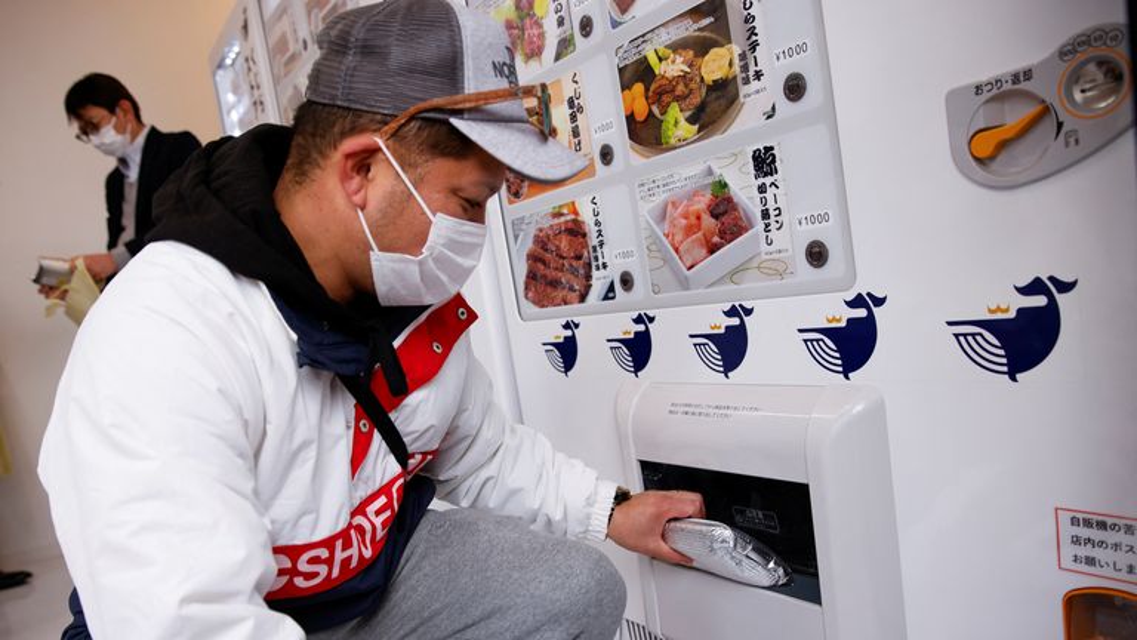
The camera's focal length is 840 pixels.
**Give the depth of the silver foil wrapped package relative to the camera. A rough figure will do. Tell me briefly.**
Maybe 83 cm.

